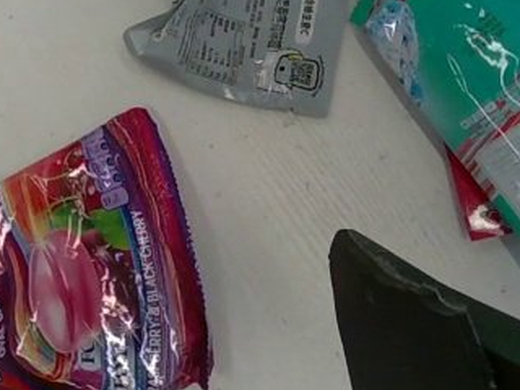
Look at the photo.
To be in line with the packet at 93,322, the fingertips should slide 3.4 centimetres to the left.
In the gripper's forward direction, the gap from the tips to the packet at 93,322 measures 4.2 centimetres.
